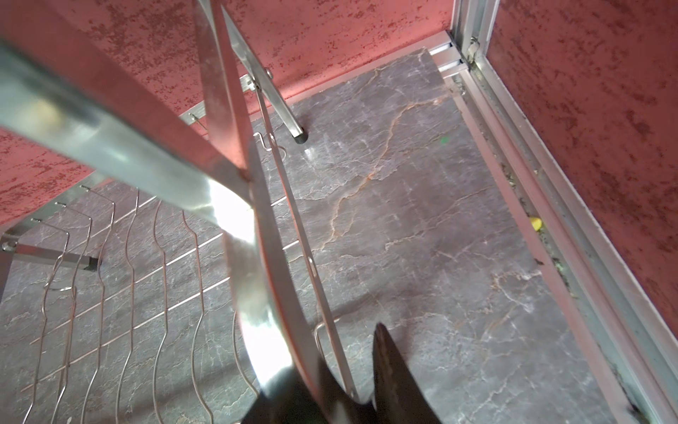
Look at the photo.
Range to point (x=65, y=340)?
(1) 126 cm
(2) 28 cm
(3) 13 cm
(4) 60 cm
2
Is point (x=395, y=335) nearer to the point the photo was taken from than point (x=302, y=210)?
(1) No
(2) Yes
2
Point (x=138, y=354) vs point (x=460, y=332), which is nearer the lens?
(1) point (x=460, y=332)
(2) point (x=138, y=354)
1
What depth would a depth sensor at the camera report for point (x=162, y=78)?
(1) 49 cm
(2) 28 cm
2
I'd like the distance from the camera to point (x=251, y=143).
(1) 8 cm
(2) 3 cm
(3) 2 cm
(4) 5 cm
1
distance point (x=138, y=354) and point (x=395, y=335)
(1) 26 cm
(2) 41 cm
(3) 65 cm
1
